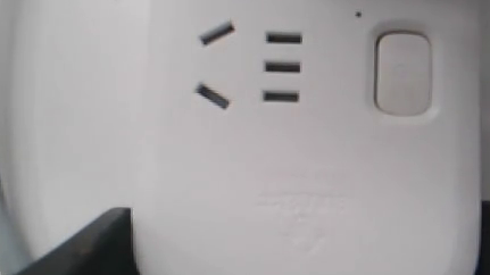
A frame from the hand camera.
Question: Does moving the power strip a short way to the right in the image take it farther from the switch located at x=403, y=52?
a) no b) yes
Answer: a

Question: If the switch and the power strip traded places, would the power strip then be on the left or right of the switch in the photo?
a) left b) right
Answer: b

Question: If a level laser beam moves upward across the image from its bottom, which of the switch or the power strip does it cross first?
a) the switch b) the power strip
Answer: b

